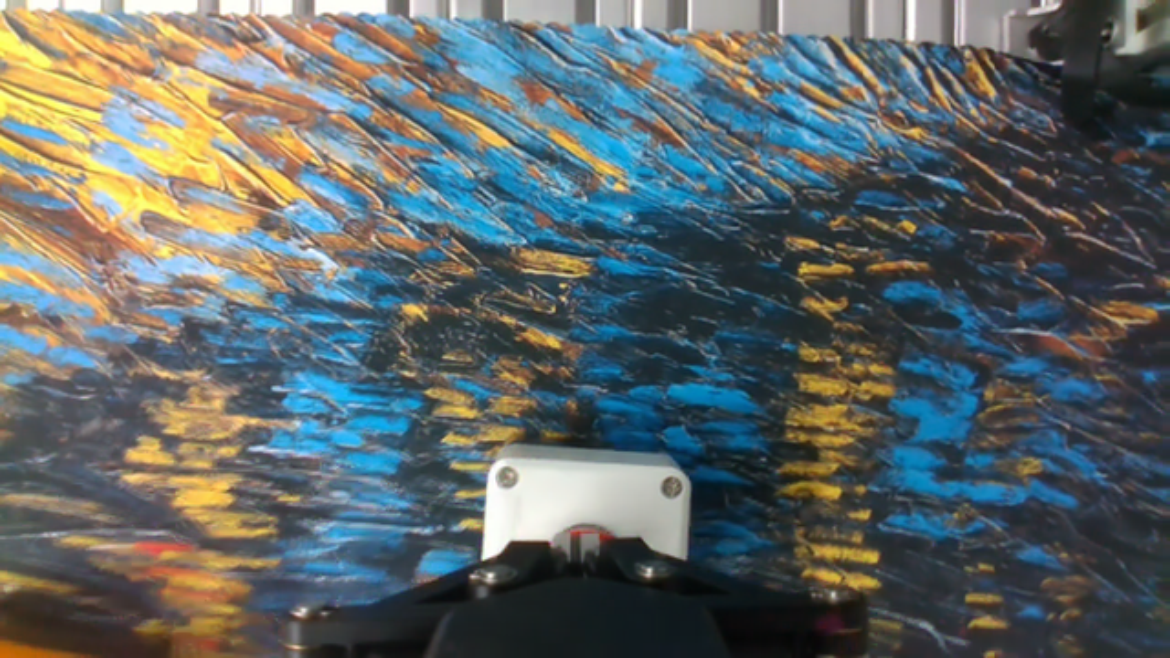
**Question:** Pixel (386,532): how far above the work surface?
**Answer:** about 0.0 inches

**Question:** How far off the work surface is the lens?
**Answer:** about 14.3 inches

